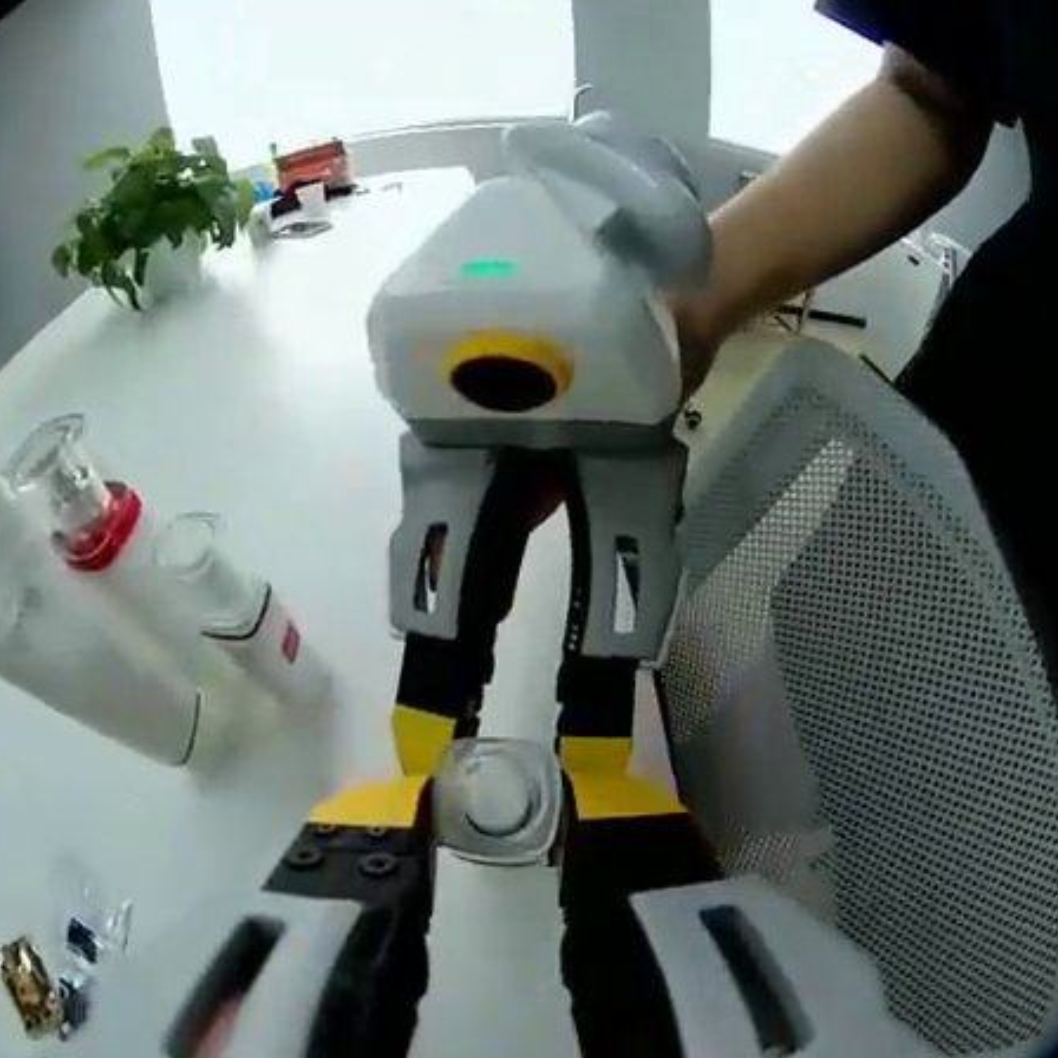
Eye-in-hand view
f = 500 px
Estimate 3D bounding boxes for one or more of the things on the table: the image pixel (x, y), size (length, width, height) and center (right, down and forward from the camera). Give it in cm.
- white cylindrical container: [242, 617]; [3.5, 3.1, 12.2]; [-11.5, 4.8, 18.6] cm

